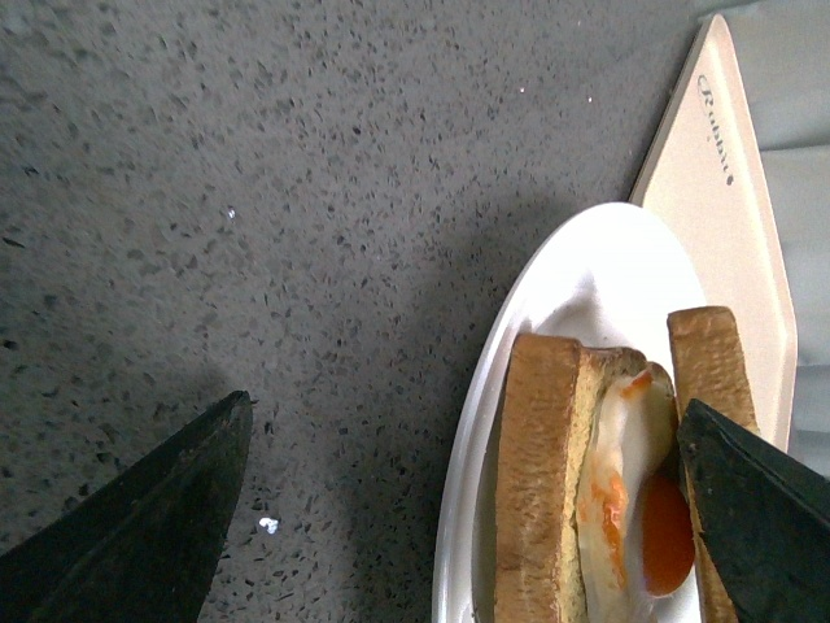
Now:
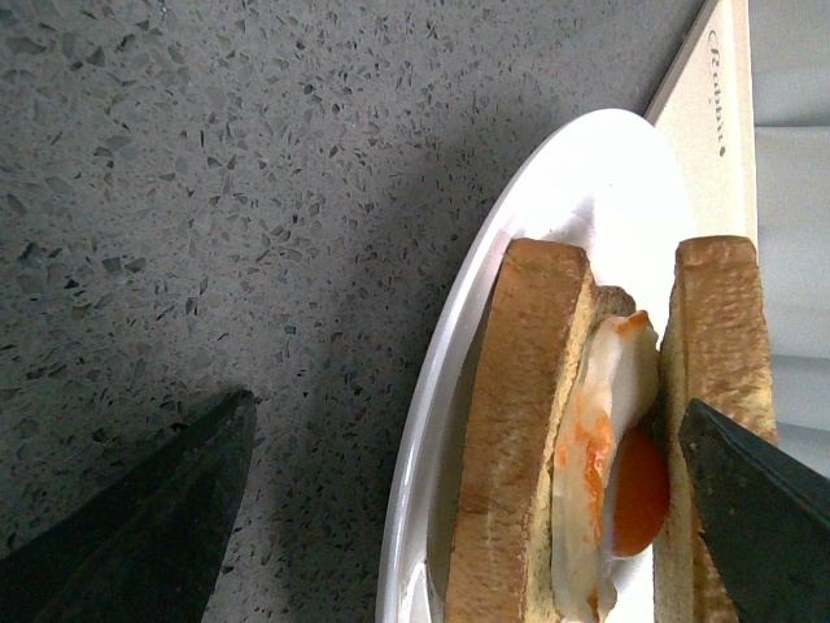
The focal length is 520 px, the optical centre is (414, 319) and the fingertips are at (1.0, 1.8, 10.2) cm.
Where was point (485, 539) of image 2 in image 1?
[521, 592]
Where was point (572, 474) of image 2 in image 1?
[593, 528]
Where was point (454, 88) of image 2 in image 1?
[458, 203]
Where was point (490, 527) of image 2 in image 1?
[525, 581]
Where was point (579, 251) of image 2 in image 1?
[572, 342]
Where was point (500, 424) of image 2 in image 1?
[523, 492]
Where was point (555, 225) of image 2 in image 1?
[559, 303]
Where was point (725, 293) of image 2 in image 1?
[711, 359]
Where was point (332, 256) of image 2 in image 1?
[371, 365]
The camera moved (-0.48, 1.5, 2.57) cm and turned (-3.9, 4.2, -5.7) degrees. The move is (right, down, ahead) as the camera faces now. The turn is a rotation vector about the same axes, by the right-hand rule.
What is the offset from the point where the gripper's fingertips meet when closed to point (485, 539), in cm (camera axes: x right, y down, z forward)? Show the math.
In image 1: (521, 592)
Lens distortion: small
Corrected for the turn = (521, 592) rotated by (3.9, -4.2, 5.7) degrees = (454, 553)
Shift in x = 454 - 485 = -31 px
Pixels from centre = 454 - 414 = 40 px
Depth = (focal length * move right - pixels from centre * move ahead) / shift = (520 * (-0.48) - 40 * 2.57) / (-31) = (-249.6 - 102.8) / (-31) = -352.4 / (-31) = 11.4 cm
Right of the camera = (x - centre x) * depth / focal length = (485 - 414) * 11.4 / 520 = 1.6 cm
Down from the camera = (y - centre y) * depth / focal length = (539 - 319) * 11.4 / 520 = 4.8 cm
Offset = (right, down, depth) - fingertips = (1.6, 4.8, 11.4) - (1.0, 1.8, 10.2) = (0.6, 3.0, 1.2) cm
Between the fingers? no
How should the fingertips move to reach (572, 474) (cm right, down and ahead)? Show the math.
In image 1: (593, 528)
Lens distortion: small
Corrected for the turn = (593, 528) rotated by (3.9, -4.2, 5.7) degrees = (529, 498)
Shift in x = 529 - 572 = -43 px
Pixels from centre = 529 - 414 = 115 px
Depth = (focal length * move right - pixels from centre * move ahead) / shift = (520 * (-0.48) - 115 * 2.57) / (-43) = (-249.6 - 295.55) / (-43) = -545.15 / (-43) = 12.7 cm
Right of the camera = (x - centre x) * depth / focal length = (572 - 414) * 12.7 / 520 = 3.9 cm
Down from the camera = (y - centre y) * depth / focal length = (474 - 319) * 12.7 / 520 = 3.8 cm
Offset = (right, down, depth) - fingertips = (3.9, 3.8, 12.7) - (1.0, 1.8, 10.2) = (2.9, 2.0, 2.5) cm
Between the fingers? no
